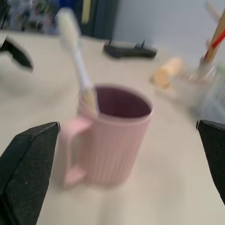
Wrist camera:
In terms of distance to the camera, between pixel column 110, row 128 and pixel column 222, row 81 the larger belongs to pixel column 222, row 81.
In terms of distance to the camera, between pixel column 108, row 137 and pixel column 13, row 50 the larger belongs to pixel column 13, row 50.
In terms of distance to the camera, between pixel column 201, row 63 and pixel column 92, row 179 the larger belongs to pixel column 201, row 63.
